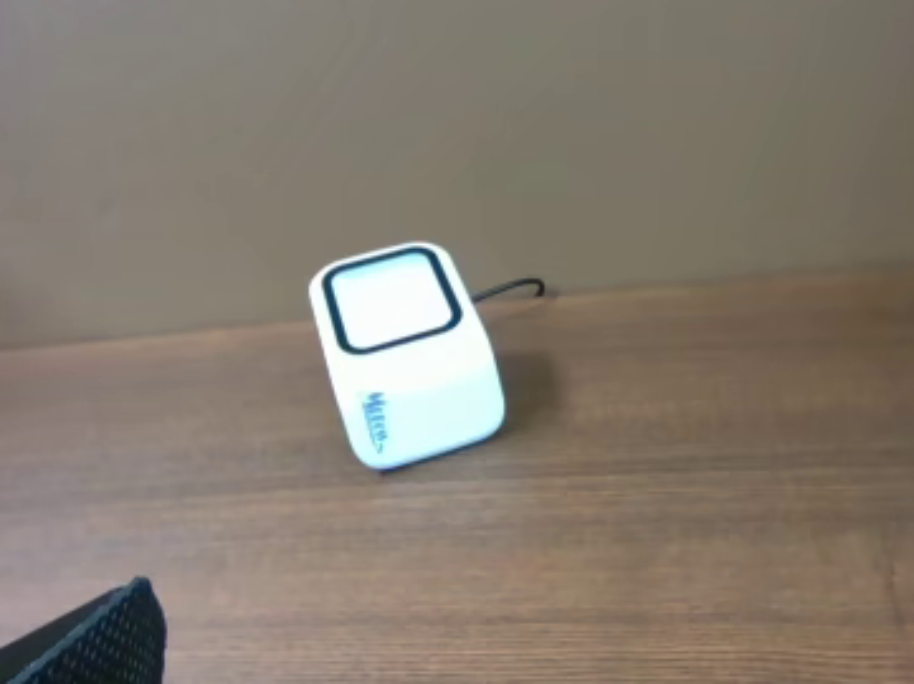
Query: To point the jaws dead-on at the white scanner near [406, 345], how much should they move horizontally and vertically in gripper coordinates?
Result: 8.7 centimeters to the left and 12.8 centimeters down.
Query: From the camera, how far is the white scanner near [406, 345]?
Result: 45.6 centimeters.
